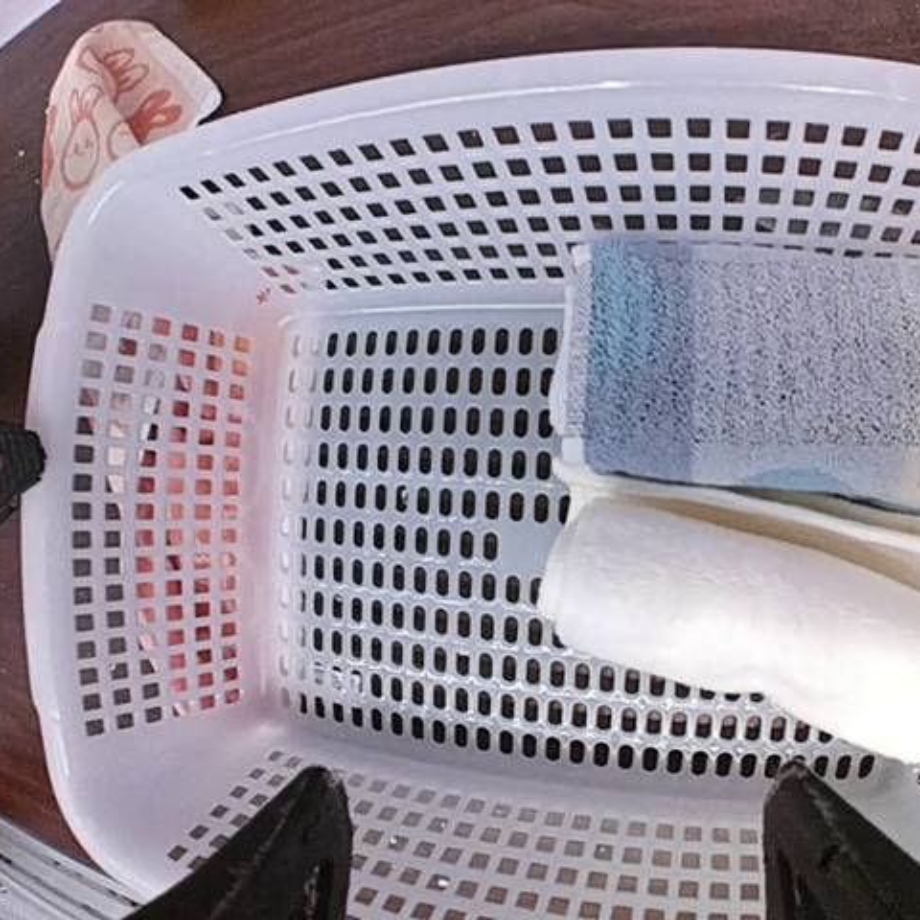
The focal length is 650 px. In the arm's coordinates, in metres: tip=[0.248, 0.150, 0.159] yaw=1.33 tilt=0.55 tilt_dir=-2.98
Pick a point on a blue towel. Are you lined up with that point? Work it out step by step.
Blue towel: at (721, 365)
Where the gripper would land: (627, 670)
Gap right in the picture ≈ 0.029 m
Gap up in the picture ≈ 0.086 m
Picture right, in the arm's axes = (cos(yaw), sin(yaw)) = (cos(1.33), sin(1.33)) = (0.238, 0.971)
Picture up, in the arm's axes = (-sin(yaw), cos(yaw)) = (-0.971, 0.238)
Move = gap right × picture right + gap up × picture up = 0.029 × (0.238, 0.971) + 0.086 × (-0.971, 0.238) = (-0.077, 0.049) m
New position = tip + move = (0.248, 0.150) + (-0.077, 0.049) = (0.171, 0.199) m
Length of the move = √((-0.077)² + 0.049²) = 0.091 m
Lined up (within 0.02 m)? 0.091 ≥ 0.02, so no
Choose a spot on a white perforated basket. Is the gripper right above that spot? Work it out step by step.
White perforated basket: at (292, 518)
Where the gripper would land: (627, 670)
Gap right in the picture ≈ -0.153 m
Gap up in the picture ≈ 0.046 m
Picture right, in the arm's axes = (cos(yaw), sin(yaw)) = (cos(1.33), sin(1.33)) = (0.238, 0.971)
Picture up, in the arm's axes = (-sin(yaw), cos(yaw)) = (-0.971, 0.238)
Move = gap right × picture right + gap up × picture up = -0.153 × (0.238, 0.971) + 0.046 × (-0.971, 0.238) = (-0.081, -0.138) m
New position = tip + move = (0.248, 0.150) + (-0.081, -0.138) = (0.167, 0.012) m
Length of the move = √((-0.081)² + (-0.138)²) = 0.160 m
Lined up (within 0.02 m)? 0.160 ≥ 0.02, so no
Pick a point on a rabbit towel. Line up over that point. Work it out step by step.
Rabbit towel: at (131, 91)
Where the gripper would land: (627, 670)
Gap right in the picture ≈ -0.294 m
Gap up in the picture ≈ 0.309 m
Picture right, in the arm's axes = (cos(yaw), sin(yaw)) = (cos(1.33), sin(1.33)) = (0.238, 0.971)
Picture up, in the arm's axes = (-sin(yaw), cos(yaw)) = (-0.971, 0.238)
Move = gap right × picture right + gap up × picture up = -0.294 × (0.238, 0.971) + 0.309 × (-0.971, 0.238) = (-0.370, -0.212) m
New position = tip + move = (0.248, 0.150) + (-0.370, -0.212) = (-0.122, -0.062) m
Length of the move = √((-0.370)² + (-0.212)²) = 0.426 m
Lined up already (within 0.02 m)? 0.426 ≥ 0.02, so no
